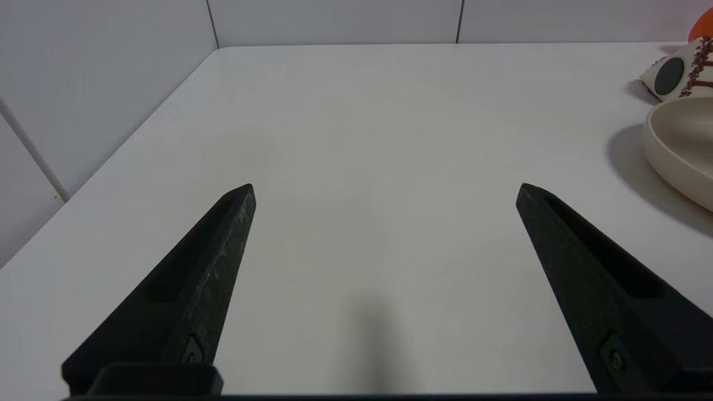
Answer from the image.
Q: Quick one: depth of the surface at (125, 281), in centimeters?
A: It's about 25.6cm away.
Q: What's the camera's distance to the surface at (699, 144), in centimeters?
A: 35.5cm.
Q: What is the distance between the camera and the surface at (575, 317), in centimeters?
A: The depth is 10.0cm.
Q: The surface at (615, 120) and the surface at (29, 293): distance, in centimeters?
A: Looks like 57.2cm.
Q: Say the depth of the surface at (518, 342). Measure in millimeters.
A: 219mm from the camera.
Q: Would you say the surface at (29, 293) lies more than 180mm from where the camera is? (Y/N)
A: Y.
